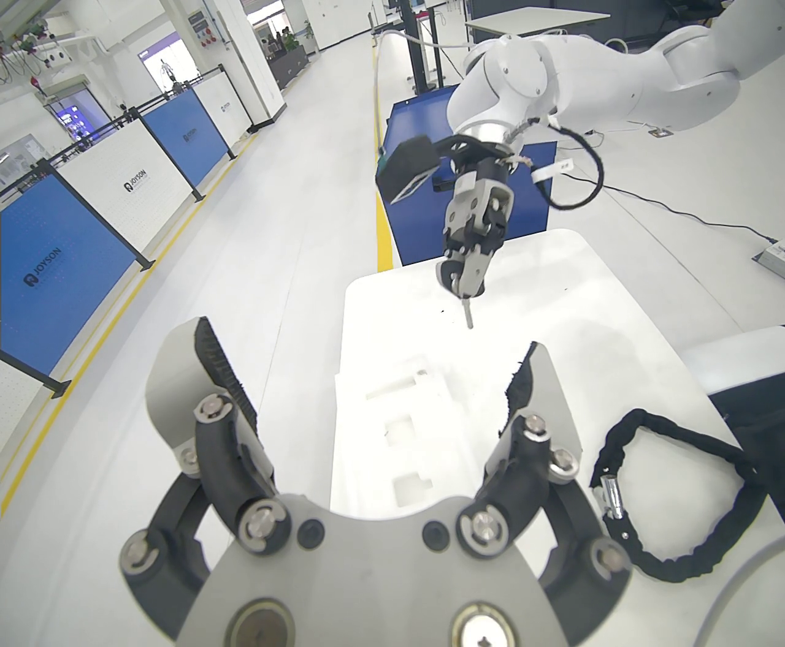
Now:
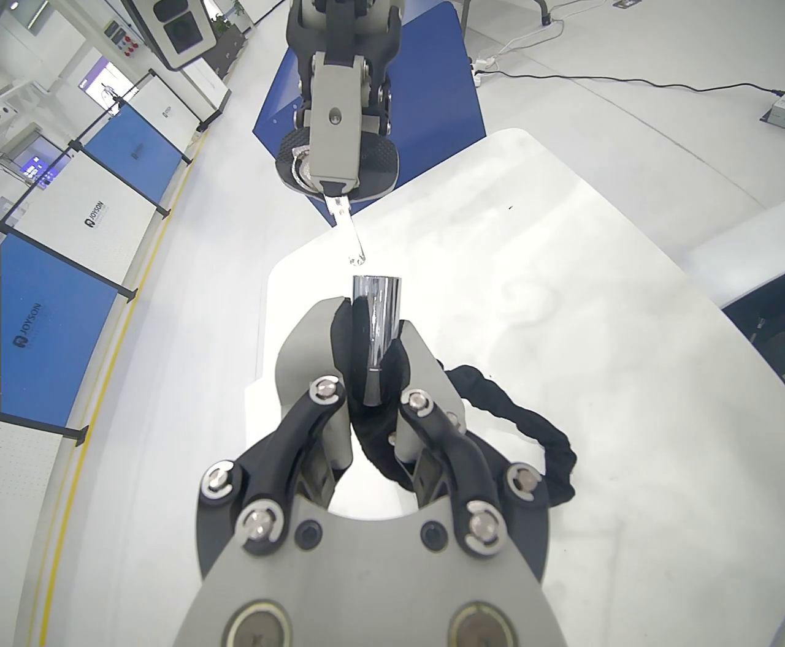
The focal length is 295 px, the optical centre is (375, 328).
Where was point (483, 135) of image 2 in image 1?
[544, 229]
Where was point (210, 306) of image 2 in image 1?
[232, 296]
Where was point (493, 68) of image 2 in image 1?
hidden
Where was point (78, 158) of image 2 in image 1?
[135, 125]
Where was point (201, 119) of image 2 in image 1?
[253, 122]
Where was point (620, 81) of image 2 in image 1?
[641, 199]
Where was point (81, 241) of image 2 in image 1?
[115, 201]
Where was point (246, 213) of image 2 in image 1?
[285, 220]
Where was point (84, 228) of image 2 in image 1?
[122, 191]
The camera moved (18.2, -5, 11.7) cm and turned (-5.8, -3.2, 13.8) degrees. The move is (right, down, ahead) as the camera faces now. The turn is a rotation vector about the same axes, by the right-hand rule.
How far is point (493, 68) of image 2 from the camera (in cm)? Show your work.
Match in image 1: hidden, so can't triangulate
Estimated depth ≈ 175.7 cm
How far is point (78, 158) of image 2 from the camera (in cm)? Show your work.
Match in image 1: (135, 125)
Lens distortion: too large to triangulate
Estimated depth ≈ 283.7 cm
